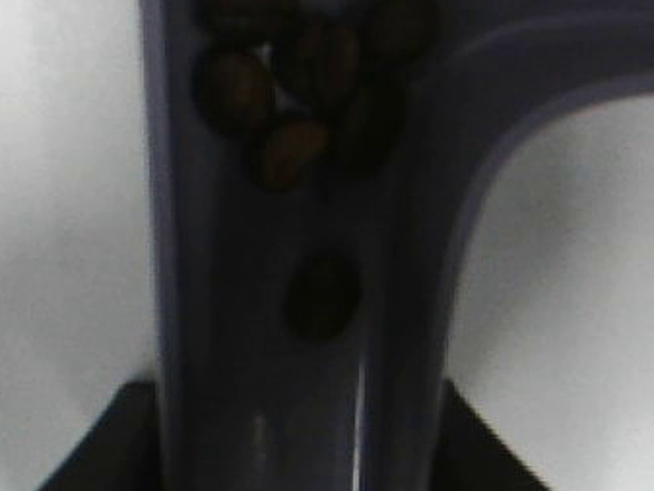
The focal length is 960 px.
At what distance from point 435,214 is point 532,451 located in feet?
0.13

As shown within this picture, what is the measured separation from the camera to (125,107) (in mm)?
114

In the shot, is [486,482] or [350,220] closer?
[486,482]

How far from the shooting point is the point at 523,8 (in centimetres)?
12.3

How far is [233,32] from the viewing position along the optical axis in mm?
113

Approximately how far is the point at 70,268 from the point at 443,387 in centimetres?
4.9

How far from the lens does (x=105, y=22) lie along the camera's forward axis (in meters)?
0.11

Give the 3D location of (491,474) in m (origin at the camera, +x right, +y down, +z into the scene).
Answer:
(0.016, 0.022, 0.095)

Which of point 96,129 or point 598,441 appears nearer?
point 96,129

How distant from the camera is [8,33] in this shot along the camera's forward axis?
0.11 m

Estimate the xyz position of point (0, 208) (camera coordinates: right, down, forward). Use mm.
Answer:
(-40, -5, 116)

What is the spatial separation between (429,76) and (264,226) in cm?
2.9

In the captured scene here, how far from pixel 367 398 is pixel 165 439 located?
0.03 meters

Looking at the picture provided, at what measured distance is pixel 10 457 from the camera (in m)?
0.13

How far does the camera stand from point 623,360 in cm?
13.8

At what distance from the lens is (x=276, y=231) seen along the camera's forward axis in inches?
4.95

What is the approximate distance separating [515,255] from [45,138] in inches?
2.46

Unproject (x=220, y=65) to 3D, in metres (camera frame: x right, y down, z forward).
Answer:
(-0.013, -0.022, 0.113)

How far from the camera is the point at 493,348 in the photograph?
13.4 centimetres

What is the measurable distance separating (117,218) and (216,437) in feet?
0.12
